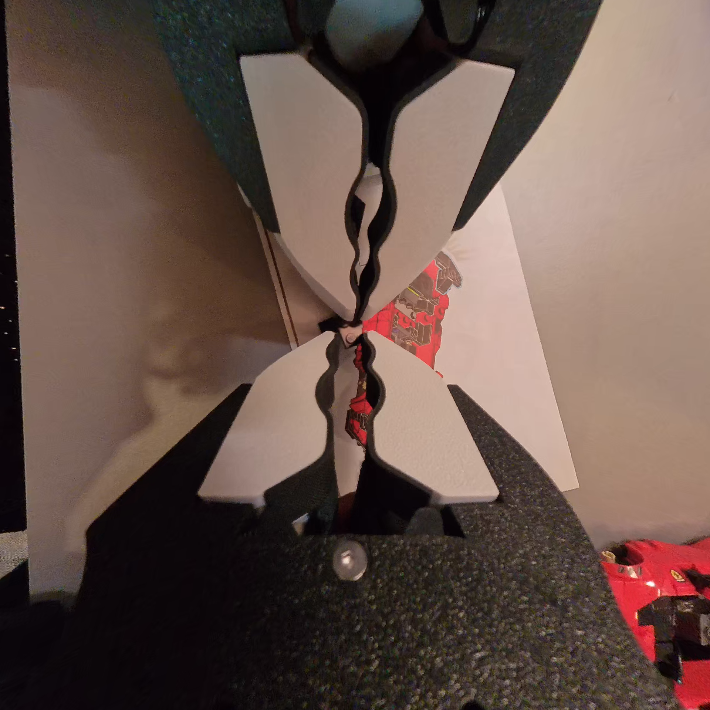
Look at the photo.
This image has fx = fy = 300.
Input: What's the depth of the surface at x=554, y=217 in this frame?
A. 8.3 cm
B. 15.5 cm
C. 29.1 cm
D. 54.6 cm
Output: B
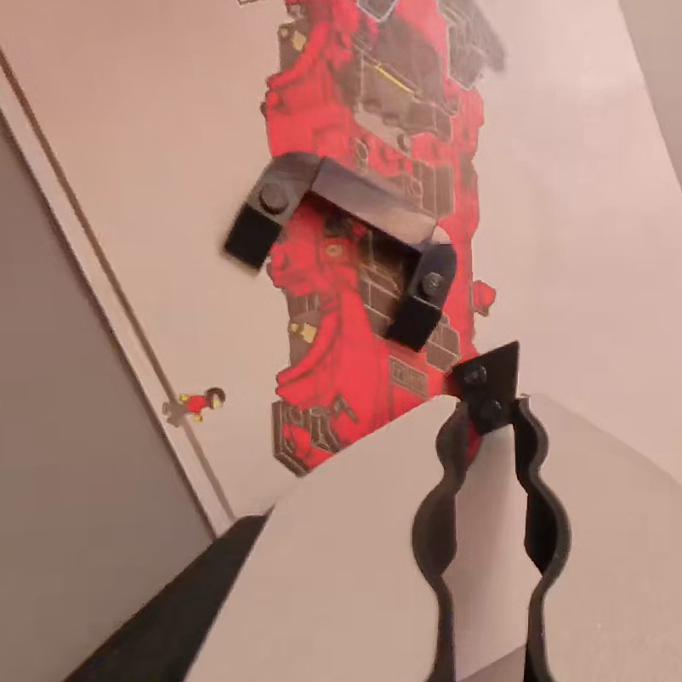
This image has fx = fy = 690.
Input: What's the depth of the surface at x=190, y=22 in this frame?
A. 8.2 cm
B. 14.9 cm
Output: B
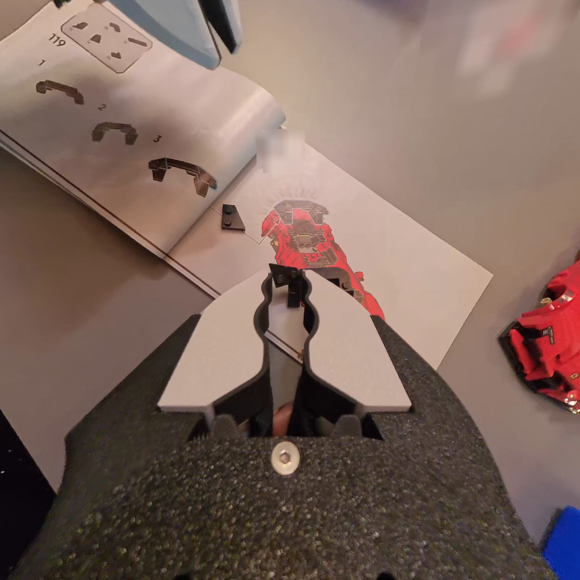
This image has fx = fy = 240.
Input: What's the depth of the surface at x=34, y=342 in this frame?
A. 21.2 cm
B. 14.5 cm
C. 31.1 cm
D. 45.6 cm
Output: B
